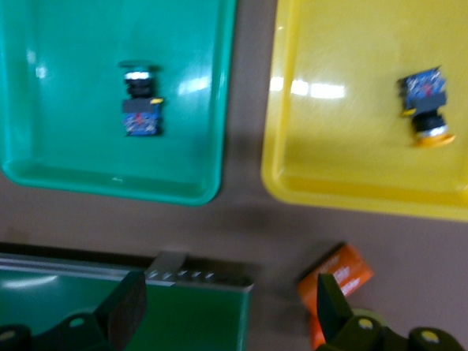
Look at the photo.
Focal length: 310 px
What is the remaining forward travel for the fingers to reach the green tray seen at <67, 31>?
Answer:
Approximately 8 inches
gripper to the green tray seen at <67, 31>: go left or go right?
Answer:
Left
